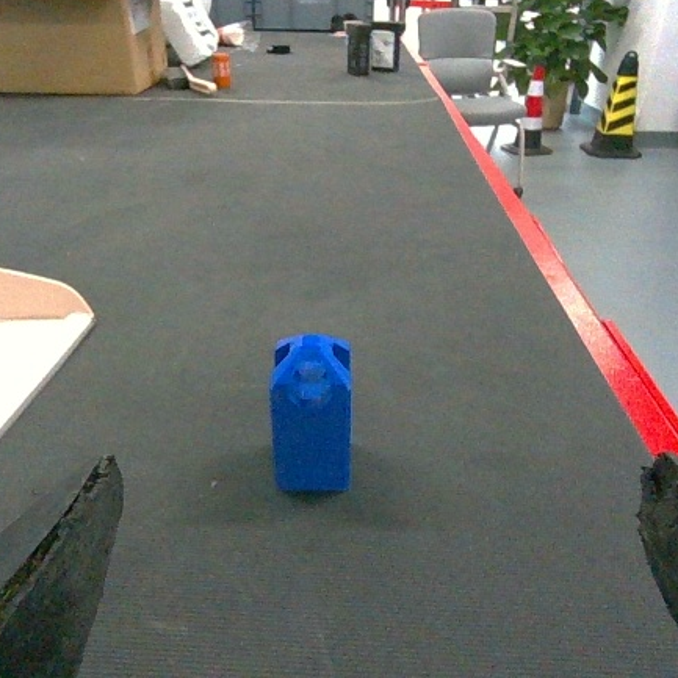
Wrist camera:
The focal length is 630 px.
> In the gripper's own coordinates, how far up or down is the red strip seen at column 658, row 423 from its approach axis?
211 millimetres down
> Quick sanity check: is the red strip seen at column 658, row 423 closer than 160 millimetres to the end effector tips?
No
